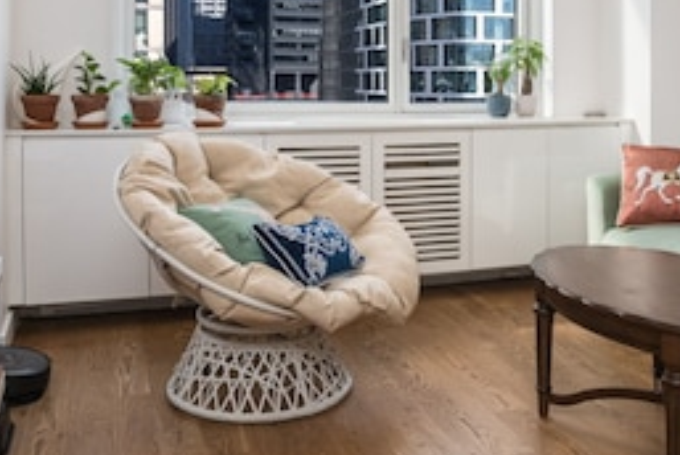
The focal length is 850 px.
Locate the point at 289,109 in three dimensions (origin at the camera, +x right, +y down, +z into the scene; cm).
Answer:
(-26, -64, 455)

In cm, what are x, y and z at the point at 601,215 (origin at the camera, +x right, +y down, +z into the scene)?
(120, -6, 382)

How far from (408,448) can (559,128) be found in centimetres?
233

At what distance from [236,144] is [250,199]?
23 cm

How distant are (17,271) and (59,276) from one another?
169mm

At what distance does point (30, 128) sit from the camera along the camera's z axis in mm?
3778

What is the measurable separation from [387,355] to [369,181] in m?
1.02

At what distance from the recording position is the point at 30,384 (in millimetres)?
3048

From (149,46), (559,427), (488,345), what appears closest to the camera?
(559,427)

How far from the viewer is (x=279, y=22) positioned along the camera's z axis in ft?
14.9

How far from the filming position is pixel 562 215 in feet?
14.7

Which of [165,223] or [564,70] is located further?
[564,70]

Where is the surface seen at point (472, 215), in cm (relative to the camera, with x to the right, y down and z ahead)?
(69, -7, 435)

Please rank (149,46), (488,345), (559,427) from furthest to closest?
(149,46)
(488,345)
(559,427)

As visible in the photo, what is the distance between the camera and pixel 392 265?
2.99 meters

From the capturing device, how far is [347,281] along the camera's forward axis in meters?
2.87

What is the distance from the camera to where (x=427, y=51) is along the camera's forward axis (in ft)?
15.4

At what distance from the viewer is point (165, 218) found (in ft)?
9.22

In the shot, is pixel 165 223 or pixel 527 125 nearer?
pixel 165 223

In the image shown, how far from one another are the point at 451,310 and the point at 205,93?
5.09 ft

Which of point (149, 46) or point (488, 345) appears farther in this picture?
point (149, 46)

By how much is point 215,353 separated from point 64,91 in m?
1.76

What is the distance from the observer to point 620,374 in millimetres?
3145
